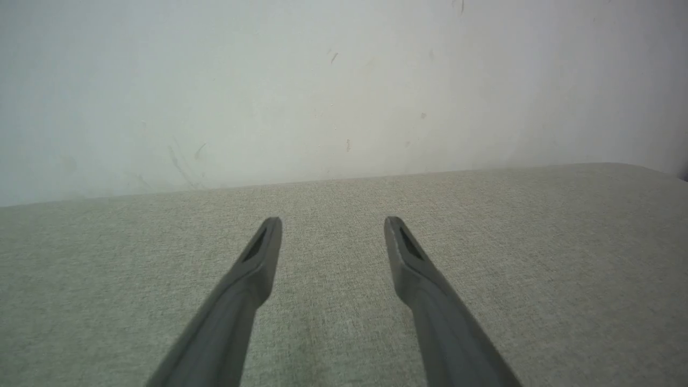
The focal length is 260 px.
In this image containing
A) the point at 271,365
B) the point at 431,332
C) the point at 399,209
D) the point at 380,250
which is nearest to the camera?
the point at 431,332

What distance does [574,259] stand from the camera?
18.7 centimetres

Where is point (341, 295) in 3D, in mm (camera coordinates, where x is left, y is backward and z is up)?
(0, -163, -68)

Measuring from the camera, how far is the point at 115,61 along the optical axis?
312 millimetres

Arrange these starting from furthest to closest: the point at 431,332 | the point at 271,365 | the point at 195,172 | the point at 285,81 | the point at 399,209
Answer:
the point at 195,172 → the point at 285,81 → the point at 399,209 → the point at 271,365 → the point at 431,332

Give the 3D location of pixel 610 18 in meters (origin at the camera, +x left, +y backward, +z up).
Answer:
(-0.454, -0.413, 0.284)

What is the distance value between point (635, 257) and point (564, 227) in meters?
0.049

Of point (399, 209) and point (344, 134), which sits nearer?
point (399, 209)

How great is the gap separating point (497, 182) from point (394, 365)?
9.49 inches

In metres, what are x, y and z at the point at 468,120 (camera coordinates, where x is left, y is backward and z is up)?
(-0.222, -0.462, 0.116)

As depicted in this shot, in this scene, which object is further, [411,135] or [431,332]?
[411,135]

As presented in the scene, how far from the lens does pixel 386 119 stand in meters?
0.428

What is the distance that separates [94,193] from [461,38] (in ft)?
1.978

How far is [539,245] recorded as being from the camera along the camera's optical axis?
0.199 metres

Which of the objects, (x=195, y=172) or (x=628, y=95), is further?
(x=628, y=95)

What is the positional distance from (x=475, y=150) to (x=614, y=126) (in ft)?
1.108

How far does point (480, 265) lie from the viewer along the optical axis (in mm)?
183

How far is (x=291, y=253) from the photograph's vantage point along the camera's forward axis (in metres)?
0.195

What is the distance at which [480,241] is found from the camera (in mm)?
204

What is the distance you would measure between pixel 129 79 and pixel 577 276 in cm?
49.7

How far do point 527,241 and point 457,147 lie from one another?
312 mm

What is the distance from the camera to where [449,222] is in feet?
0.742

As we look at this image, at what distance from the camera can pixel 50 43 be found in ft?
0.941
